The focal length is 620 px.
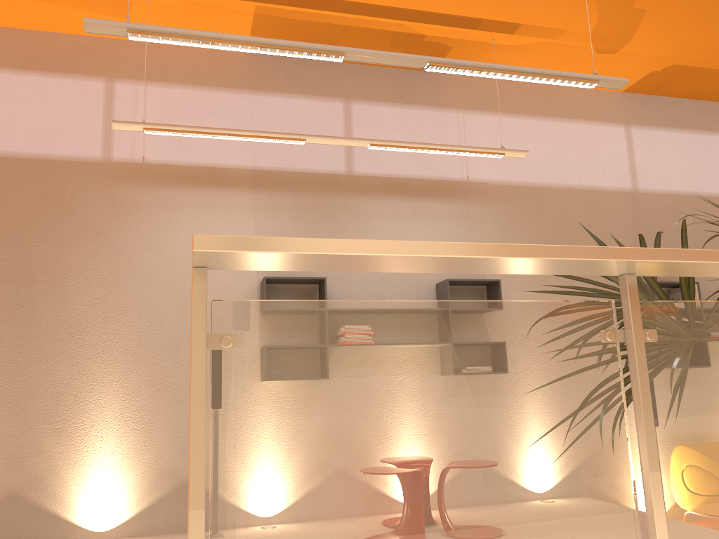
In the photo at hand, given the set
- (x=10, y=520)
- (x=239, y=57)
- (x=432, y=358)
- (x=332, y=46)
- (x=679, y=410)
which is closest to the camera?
(x=432, y=358)

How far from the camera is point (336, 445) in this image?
1.27m

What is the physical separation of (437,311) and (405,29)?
4.25 meters

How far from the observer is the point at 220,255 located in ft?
3.72

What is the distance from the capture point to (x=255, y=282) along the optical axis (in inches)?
196

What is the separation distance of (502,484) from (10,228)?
441 centimetres

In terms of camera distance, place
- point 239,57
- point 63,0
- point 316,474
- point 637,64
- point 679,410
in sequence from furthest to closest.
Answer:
point 637,64 > point 239,57 > point 63,0 > point 679,410 > point 316,474

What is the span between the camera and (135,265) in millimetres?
4774

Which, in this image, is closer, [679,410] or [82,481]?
[679,410]

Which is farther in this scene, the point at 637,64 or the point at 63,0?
the point at 637,64

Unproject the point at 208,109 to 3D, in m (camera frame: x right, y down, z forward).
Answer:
(-1.25, -1.33, 5.16)

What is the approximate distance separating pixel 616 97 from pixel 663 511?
5754mm

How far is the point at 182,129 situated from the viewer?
440cm

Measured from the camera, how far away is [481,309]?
1.41 meters

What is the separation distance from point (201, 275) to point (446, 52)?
4.78m

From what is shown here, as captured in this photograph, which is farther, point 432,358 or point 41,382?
point 41,382

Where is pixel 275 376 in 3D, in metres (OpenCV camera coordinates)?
(-0.17, 0.22, 1.26)

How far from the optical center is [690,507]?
1.45 m

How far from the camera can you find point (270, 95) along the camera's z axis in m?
5.33

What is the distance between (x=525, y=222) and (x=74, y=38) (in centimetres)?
415

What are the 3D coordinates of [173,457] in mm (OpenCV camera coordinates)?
(-1372, 1387, 4582)

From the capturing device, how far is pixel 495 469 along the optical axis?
1.35m

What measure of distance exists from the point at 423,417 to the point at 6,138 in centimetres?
458
